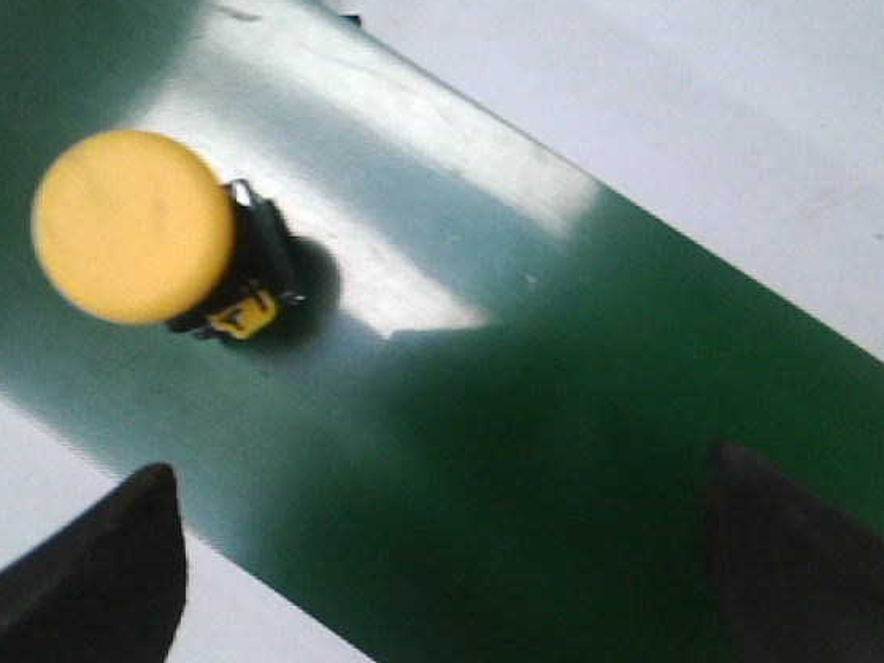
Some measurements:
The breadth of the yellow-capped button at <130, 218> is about 3.7 centimetres.
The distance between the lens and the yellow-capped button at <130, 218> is 14.3 centimetres.
